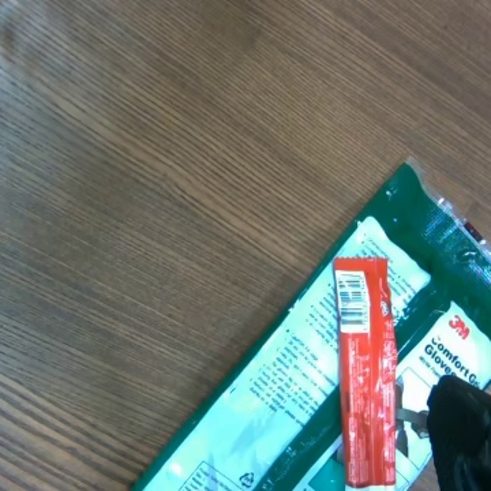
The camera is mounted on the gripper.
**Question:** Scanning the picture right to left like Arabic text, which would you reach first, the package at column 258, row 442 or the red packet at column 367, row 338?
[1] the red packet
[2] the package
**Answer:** 1

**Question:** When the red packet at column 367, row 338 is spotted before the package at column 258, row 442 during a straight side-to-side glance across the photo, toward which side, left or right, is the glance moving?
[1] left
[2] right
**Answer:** 1

